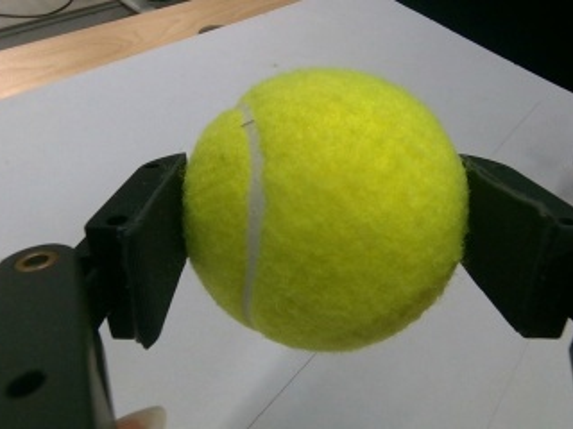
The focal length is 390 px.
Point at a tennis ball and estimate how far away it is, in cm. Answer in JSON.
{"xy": [324, 179], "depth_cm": 7.7}
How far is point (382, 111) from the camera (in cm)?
8.4
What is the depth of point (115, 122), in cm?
30.5
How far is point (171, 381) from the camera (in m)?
0.194
